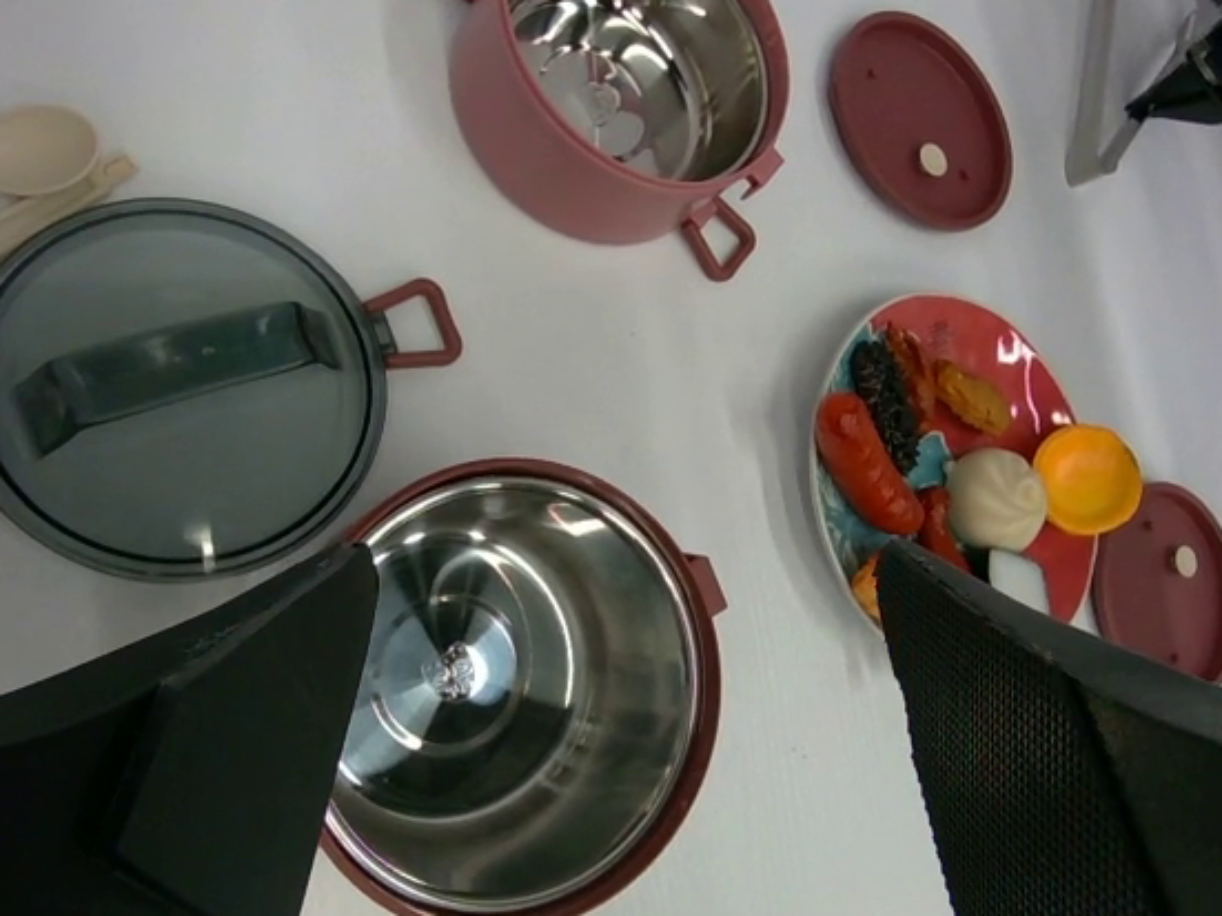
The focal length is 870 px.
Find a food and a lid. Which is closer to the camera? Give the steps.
Food: at (859, 466), depth ≈ 41.7 cm
Lid: at (169, 382), depth ≈ 28.7 cm
Comparison: 28.7 < 41.7
Closer to the camera: lid
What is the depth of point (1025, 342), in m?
0.51
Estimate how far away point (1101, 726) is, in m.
0.08
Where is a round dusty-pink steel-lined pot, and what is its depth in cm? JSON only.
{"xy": [588, 196], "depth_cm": 37.7}
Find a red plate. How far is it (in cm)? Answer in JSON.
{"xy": [959, 329], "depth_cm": 49.6}
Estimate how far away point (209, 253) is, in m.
0.33
